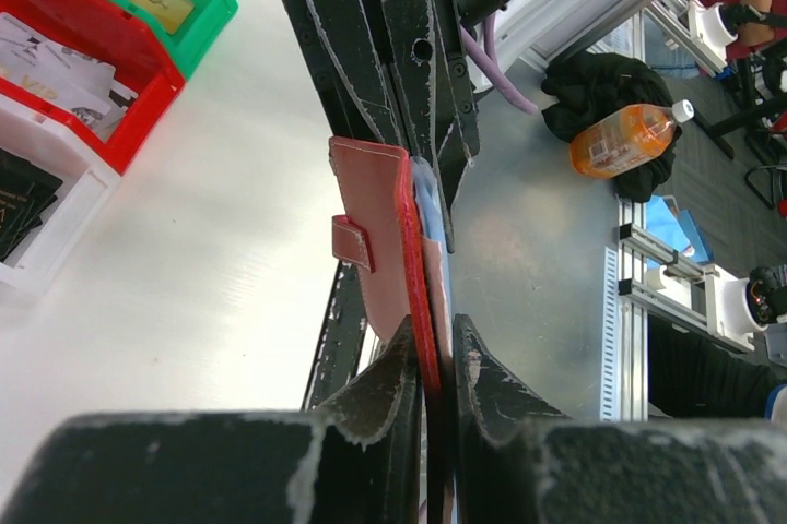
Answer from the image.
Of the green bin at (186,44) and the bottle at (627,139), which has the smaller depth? Going with the green bin.
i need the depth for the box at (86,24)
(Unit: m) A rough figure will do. Depth: 0.42 m.
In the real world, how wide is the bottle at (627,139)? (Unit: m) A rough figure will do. Approximately 0.10 m.
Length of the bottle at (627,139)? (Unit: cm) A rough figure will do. That's around 20 cm.
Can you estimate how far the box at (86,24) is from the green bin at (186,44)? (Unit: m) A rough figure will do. Just about 0.08 m.
